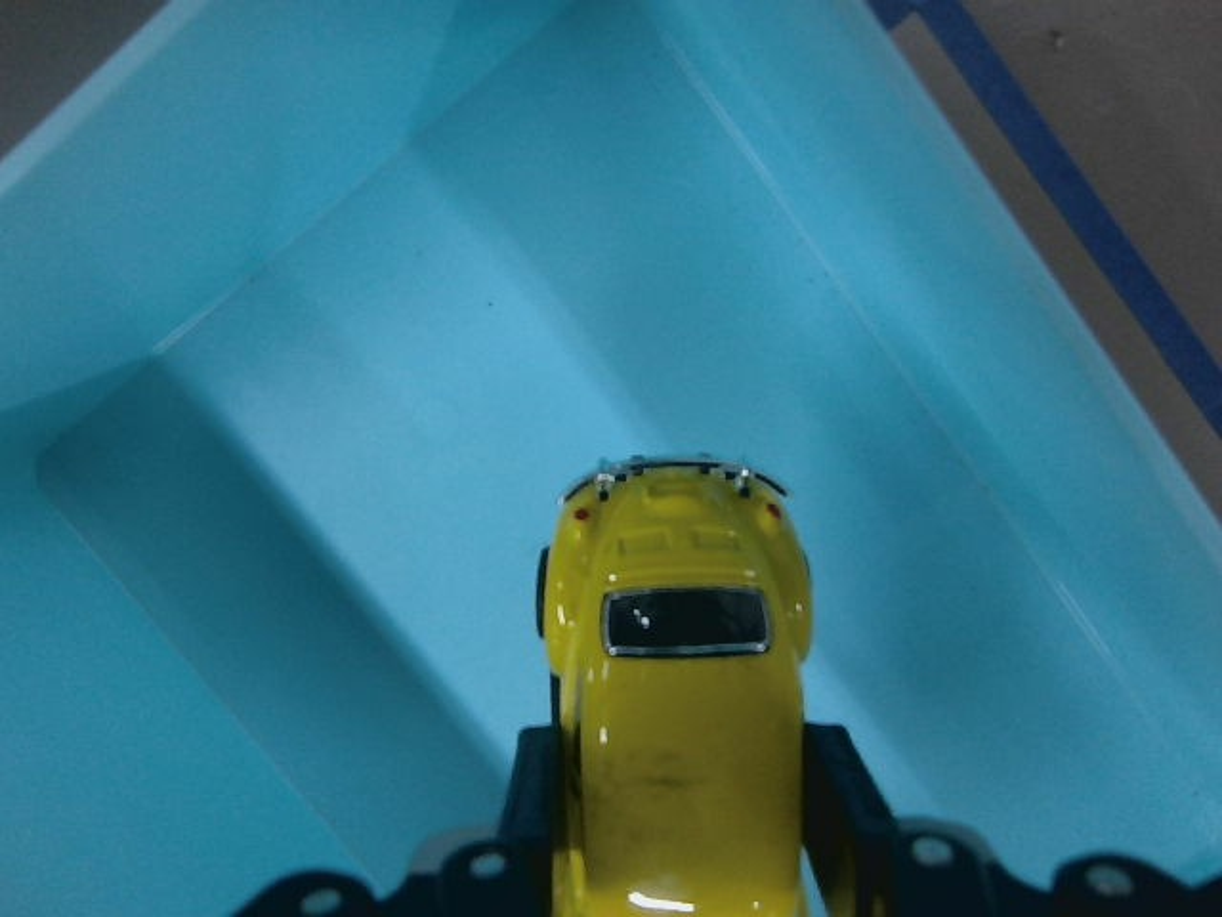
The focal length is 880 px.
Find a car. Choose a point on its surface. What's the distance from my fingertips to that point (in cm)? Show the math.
Where the fingertips would meet: at (682, 784), depth: about 16.0 cm
Car: at (676, 612), depth: about 14.2 cm
Forward = object depth - fingertip depth = 14.2 - 16.0 = -1.8 cm
Right of the fingertips: about -0.2 cm
Down from the fingertips: about -3.4 cm
Straight-line distance = sqrt(forward^2 + right^2 + down^2) = sqrt((-1.8)^2 + (-0.2)^2 + (-3.4)^2) = 3.9 cm
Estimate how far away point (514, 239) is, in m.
0.243
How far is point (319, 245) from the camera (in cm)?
24.6
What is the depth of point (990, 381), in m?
0.236
